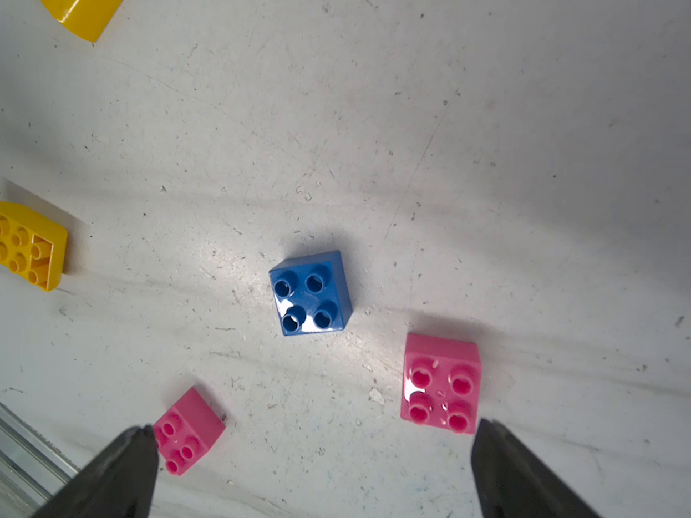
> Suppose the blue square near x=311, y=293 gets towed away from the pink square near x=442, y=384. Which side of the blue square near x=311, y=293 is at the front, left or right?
Left.
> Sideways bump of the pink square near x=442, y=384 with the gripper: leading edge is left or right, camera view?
Right.
